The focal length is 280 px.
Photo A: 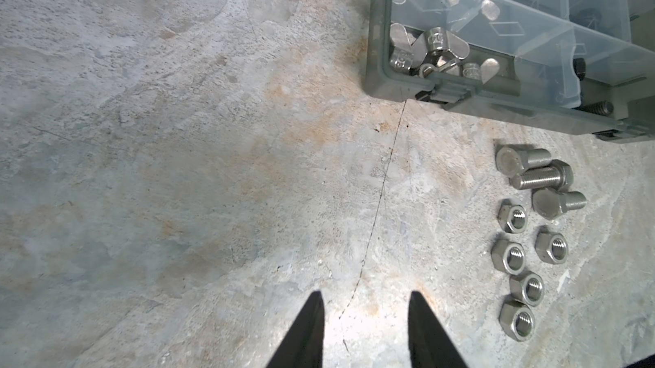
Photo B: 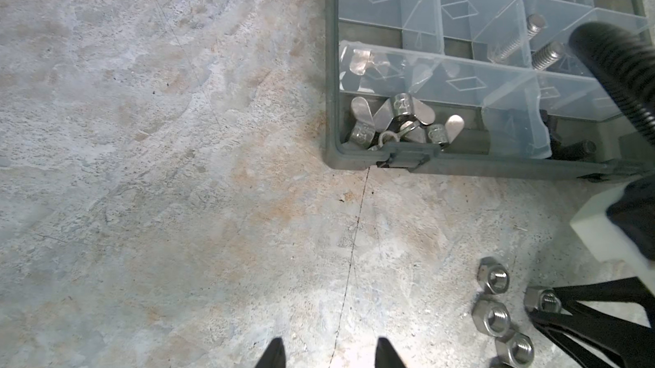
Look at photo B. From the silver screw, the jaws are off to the left as seen in the photo.
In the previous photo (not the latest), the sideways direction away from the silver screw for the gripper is left.
